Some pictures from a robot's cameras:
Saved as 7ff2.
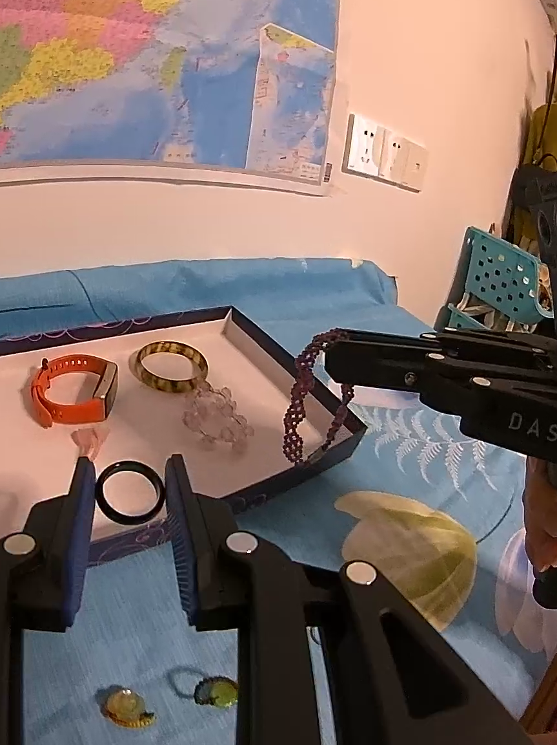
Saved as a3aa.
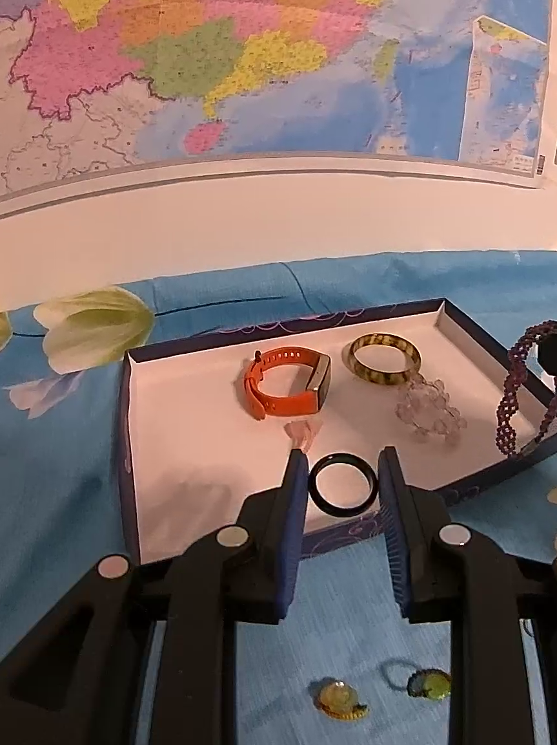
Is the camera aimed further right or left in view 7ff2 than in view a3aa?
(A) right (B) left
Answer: (A)
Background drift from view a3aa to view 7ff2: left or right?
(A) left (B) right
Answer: (A)
